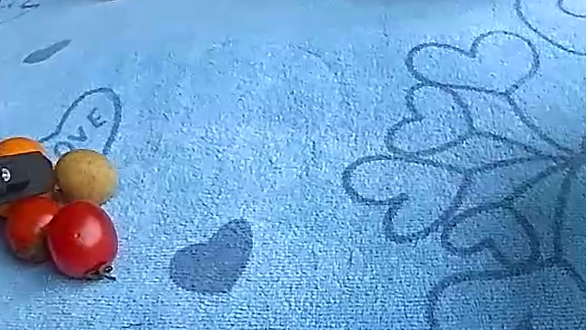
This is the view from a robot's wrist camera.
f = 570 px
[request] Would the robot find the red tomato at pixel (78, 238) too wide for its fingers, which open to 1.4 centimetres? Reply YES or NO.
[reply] YES
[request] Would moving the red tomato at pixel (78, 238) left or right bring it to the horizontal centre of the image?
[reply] right
